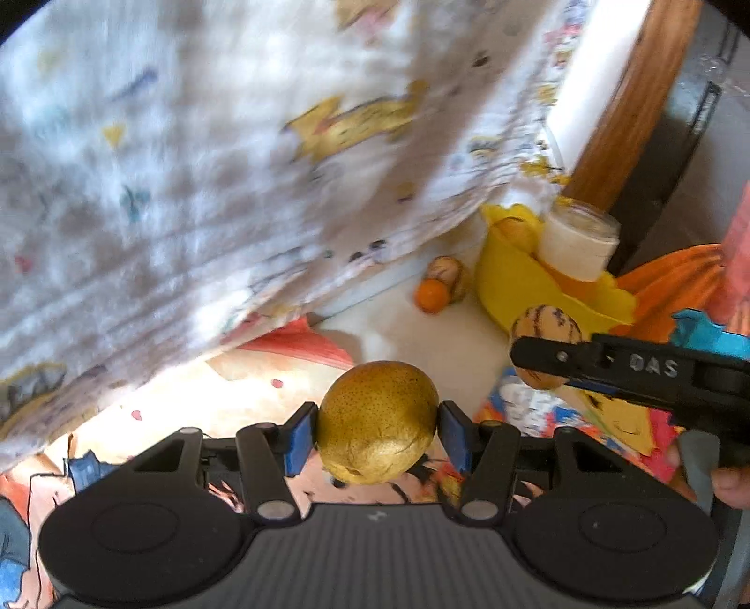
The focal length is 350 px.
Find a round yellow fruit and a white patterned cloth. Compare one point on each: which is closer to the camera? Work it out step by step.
Round yellow fruit: pixel (378, 415), depth ≈ 12.3 cm
White patterned cloth: pixel (204, 163), depth ≈ 6.6 cm
Compare the depths: 6.6 < 12.3
Closer: white patterned cloth
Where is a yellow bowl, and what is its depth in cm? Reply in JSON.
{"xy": [511, 282], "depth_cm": 31.7}
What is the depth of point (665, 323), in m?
0.555
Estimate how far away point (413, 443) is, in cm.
12.5
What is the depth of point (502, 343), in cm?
34.7
